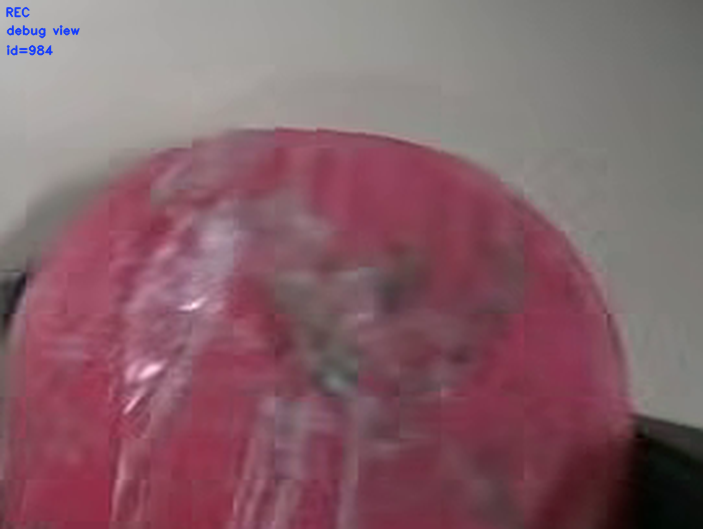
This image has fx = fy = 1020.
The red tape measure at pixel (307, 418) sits 8.2 centimetres from the camera.
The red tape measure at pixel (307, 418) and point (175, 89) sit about 5.1 centimetres from each other.
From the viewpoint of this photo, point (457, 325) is 9.0 centimetres away.
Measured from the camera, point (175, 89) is 11.8 centimetres away.
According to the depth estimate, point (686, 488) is 8.5 centimetres from the camera.
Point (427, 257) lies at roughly 9.3 centimetres from the camera.
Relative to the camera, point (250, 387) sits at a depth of 8.3 centimetres.
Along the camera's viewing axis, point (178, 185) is 9.5 centimetres out.
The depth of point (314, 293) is 8.9 centimetres.
